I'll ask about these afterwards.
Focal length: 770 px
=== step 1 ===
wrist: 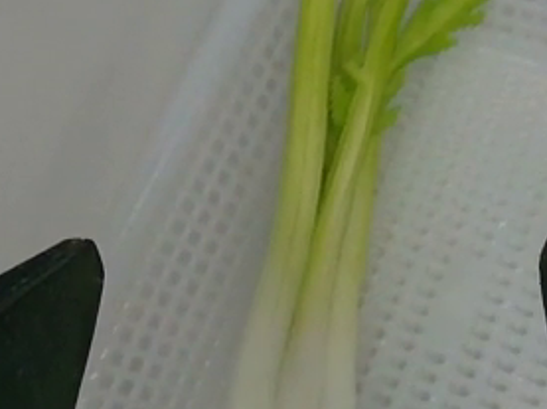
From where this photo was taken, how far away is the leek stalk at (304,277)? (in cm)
36.1 cm
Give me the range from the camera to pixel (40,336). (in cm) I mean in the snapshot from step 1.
12.4 cm
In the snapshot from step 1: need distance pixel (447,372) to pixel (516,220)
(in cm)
8.3 cm
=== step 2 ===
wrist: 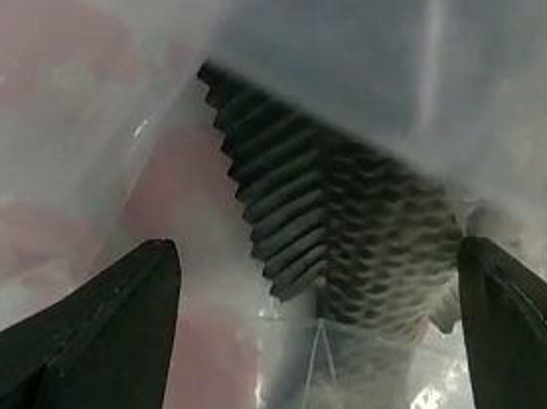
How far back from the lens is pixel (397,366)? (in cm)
17.5 cm
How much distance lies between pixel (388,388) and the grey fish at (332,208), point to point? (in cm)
5.2 cm
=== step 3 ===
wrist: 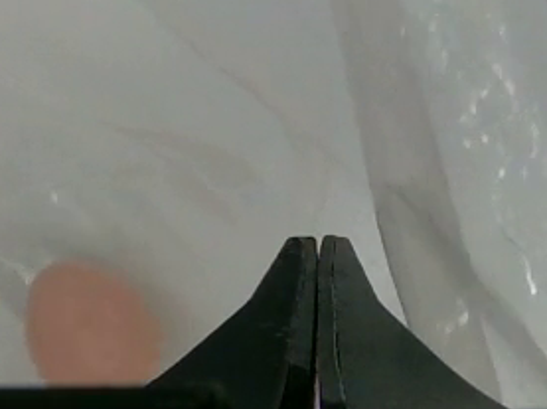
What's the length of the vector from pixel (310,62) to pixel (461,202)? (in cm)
9.9 cm
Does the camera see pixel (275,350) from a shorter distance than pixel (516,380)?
yes
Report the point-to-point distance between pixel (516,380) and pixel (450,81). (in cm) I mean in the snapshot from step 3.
14.5 cm
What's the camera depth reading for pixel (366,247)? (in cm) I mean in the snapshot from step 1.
38.4 cm
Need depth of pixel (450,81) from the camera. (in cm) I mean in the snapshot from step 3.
37.7 cm
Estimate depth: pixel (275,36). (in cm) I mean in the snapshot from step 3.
37.9 cm
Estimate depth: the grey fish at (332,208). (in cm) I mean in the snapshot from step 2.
15.0 cm
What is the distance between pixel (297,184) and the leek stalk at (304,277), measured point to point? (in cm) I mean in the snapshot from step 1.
4.4 cm
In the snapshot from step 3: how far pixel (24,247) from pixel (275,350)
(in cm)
27.6 cm
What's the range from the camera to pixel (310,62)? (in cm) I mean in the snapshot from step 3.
37.6 cm
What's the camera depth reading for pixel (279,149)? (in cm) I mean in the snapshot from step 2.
14.5 cm
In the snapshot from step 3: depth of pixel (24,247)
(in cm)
34.6 cm
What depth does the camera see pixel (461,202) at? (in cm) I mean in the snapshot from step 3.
36.0 cm
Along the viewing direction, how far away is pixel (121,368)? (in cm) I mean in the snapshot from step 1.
34.7 cm
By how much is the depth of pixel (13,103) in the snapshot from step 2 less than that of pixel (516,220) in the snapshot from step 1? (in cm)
24.6 cm
